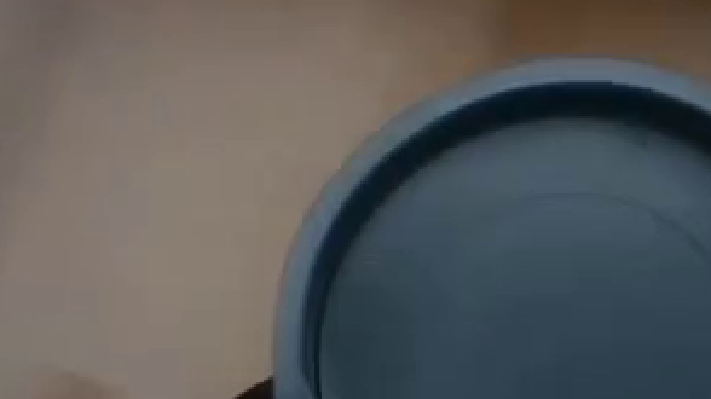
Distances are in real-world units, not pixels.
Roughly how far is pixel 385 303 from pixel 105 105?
0.507ft

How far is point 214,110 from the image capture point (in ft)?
0.692

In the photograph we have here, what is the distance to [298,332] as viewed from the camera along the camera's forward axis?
3.25 inches

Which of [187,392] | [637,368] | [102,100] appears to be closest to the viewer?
[637,368]

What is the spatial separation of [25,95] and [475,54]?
12.0cm

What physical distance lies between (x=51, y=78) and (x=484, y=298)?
0.176 m

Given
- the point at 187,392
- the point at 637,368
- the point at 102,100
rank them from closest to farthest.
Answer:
the point at 637,368
the point at 187,392
the point at 102,100

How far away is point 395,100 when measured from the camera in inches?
7.77

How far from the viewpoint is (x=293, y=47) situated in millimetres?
209

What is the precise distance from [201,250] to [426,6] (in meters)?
0.083

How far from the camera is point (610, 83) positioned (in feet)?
0.264

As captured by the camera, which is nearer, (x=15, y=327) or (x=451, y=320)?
(x=451, y=320)

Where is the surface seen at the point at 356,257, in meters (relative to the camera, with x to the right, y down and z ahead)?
(0.000, 0.006, 0.086)

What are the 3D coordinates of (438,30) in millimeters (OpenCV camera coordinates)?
(21, -42, 198)

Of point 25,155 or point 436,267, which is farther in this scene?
point 25,155

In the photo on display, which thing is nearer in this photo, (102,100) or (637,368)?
(637,368)

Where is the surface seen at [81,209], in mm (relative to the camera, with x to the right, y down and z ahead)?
(-68, 3, 215)

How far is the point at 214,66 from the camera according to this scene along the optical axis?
0.701ft

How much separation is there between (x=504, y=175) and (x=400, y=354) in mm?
22

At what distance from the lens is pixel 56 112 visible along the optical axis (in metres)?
0.223

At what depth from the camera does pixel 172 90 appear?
0.706ft

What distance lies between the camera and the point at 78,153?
0.219 meters

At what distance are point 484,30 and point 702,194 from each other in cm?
12.3
